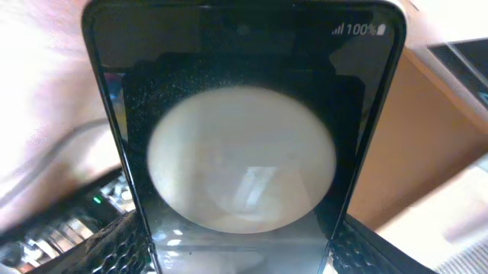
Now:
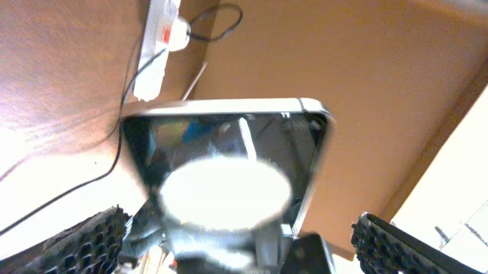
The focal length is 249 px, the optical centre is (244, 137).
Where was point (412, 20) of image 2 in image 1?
[429, 100]
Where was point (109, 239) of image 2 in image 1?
on the gripper
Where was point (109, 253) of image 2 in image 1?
on the gripper
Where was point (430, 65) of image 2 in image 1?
[429, 141]
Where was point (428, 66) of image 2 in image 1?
[427, 140]
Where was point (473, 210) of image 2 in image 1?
out of view
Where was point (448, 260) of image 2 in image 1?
on the gripper
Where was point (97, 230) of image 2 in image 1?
on the gripper
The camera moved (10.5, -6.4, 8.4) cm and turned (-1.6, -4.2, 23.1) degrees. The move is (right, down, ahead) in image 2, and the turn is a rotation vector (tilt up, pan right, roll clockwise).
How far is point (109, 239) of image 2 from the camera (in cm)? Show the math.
Match in image 1: it moves with the camera, so can't triangulate
Depth by eye ≈ 8.5 cm
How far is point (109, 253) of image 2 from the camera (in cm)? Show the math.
Match in image 1: it moves with the camera, so can't triangulate
Depth by eye ≈ 8.5 cm
